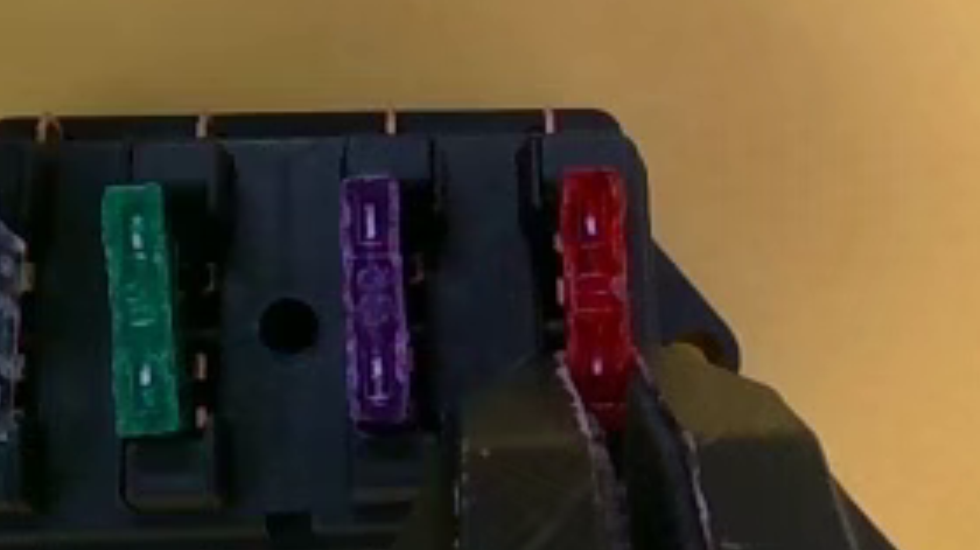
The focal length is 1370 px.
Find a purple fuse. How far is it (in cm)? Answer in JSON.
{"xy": [383, 404], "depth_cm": 11.7}
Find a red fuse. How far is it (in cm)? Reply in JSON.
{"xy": [593, 194], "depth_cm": 12.0}
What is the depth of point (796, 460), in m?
0.077
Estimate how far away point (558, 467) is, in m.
0.076
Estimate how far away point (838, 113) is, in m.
0.150
